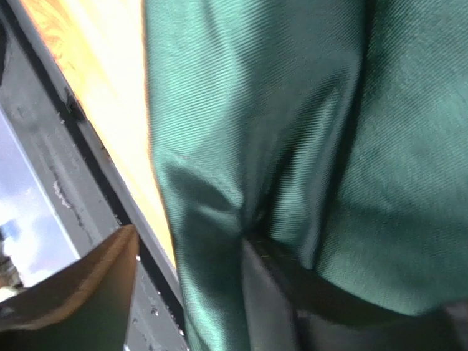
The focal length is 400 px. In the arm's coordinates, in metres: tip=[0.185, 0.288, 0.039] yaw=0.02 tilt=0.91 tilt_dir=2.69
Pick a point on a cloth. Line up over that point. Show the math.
Cloth: pixel (378, 123)
Going straight down, the gripper lands at: (189, 233)
Offset right in the image: about 0.048 m
Offset up in the image: about 0.050 m
Image right, in the arm's axes = (cos(yaw), sin(yaw)) = (cos(0.02), sin(0.02)) = (1.000, 0.020)
Image up, in the arm's axes = (-sin(yaw), cos(yaw)) = (-0.020, 1.000)
Move = offset right * image right + offset up * image up = 0.048 * (1.000, 0.020) + 0.050 * (-0.020, 1.000) = (0.047, 0.051) m
New position = tip + move = (0.185, 0.288) + (0.047, 0.051) = (0.232, 0.339) m
Length of the move = sqrt(0.047^2 + 0.051^2) = 0.069 m
Lined up before the move (within 0.02 m)? 0.069 >= 0.02, so no
